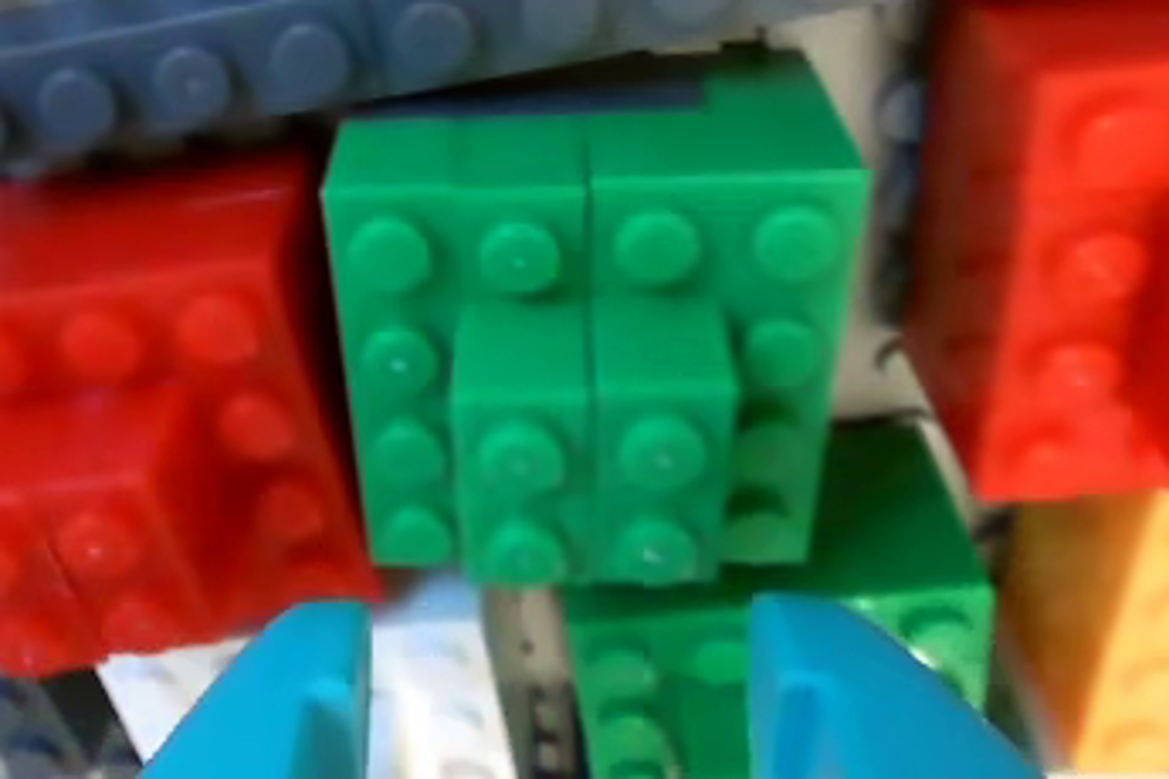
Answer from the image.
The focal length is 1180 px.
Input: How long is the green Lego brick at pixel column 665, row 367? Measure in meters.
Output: ~0.016 meters
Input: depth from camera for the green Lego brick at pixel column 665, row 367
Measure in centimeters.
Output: ~6.3 centimeters
